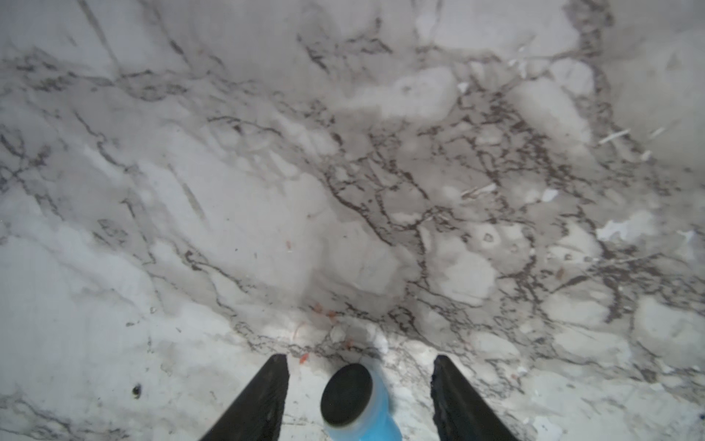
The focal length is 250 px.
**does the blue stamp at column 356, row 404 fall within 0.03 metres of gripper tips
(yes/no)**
Yes.

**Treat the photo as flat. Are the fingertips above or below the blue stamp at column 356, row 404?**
Above.

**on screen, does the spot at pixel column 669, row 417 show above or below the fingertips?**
Below.

